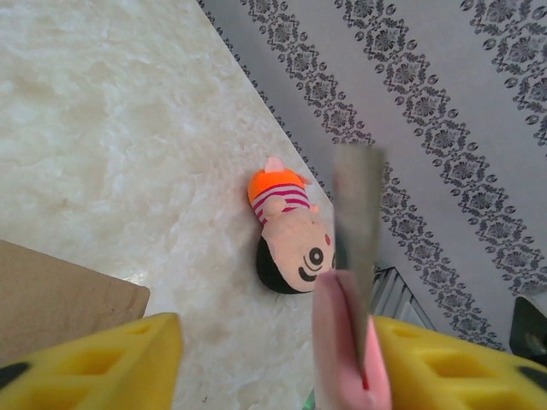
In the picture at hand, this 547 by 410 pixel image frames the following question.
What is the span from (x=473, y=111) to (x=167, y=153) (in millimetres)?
440

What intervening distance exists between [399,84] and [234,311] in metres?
0.420

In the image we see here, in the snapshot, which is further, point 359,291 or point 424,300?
point 424,300

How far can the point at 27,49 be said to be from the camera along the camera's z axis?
354 millimetres

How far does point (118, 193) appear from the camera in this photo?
0.365m

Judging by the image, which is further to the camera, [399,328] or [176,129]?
[176,129]

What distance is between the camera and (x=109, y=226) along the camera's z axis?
34.5 centimetres

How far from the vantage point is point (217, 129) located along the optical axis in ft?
1.642

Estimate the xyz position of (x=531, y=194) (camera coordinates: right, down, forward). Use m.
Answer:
(0.386, -0.015, 0.505)

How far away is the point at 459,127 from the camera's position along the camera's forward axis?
514mm

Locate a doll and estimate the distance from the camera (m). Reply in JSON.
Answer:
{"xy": [287, 227], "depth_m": 0.417}

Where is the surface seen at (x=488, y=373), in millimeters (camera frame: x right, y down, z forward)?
(40, 31, 62)

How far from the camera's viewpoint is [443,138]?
532 millimetres

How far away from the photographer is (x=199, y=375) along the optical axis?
0.350 meters

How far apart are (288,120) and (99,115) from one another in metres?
0.364

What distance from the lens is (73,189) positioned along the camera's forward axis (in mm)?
335

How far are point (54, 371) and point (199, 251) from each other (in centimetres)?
35.0

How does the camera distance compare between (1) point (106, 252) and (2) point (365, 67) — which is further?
(2) point (365, 67)
